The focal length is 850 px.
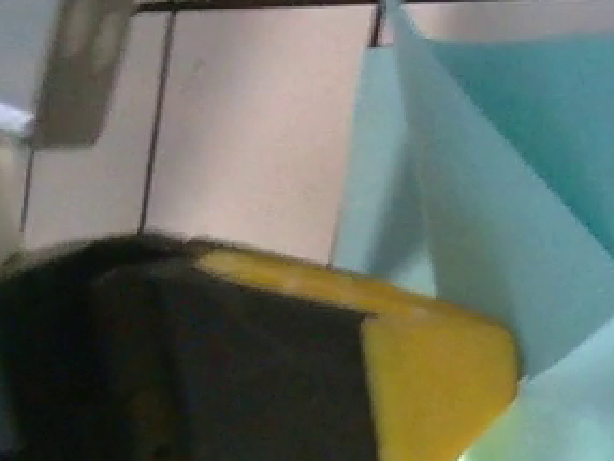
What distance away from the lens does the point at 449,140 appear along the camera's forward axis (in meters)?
0.18

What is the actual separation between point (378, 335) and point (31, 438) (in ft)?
0.18

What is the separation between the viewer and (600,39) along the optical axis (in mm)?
160

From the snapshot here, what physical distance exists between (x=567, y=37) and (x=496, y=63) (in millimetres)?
18

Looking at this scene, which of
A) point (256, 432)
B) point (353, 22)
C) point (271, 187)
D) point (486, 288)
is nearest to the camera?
point (256, 432)

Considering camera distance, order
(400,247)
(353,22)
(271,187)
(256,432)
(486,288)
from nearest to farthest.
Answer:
(256,432) → (486,288) → (400,247) → (353,22) → (271,187)

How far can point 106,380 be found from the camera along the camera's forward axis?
0.483ft

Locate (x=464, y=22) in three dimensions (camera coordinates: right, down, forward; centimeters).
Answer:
(3.5, -4.5, 18.8)

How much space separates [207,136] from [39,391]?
0.474ft

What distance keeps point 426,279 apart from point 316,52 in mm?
72

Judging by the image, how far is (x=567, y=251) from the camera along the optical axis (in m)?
0.16

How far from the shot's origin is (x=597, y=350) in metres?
0.15

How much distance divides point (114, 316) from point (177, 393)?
0.02 m

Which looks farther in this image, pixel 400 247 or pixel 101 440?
pixel 400 247

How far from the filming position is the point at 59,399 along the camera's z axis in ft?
0.45

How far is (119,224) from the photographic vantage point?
0.30 m

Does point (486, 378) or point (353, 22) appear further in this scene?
point (353, 22)

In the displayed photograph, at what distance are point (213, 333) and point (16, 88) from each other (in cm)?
4.8

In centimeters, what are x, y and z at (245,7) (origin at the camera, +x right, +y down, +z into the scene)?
(-1.6, -6.3, 25.6)

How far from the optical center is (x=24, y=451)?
4.97 inches

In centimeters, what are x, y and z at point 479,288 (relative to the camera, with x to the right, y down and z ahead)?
(3.6, 1.2, 17.4)

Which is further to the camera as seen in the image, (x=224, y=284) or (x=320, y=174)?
(x=320, y=174)

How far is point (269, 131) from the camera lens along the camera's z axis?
241 mm
